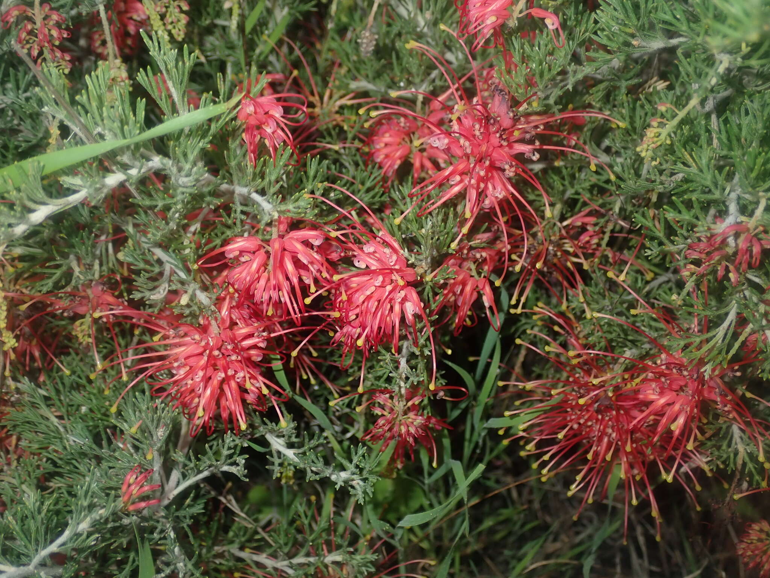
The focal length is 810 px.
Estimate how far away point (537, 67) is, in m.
0.25
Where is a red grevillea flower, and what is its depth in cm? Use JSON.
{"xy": [624, 413], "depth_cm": 28.2}
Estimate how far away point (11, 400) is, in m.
0.29
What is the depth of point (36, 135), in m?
0.29
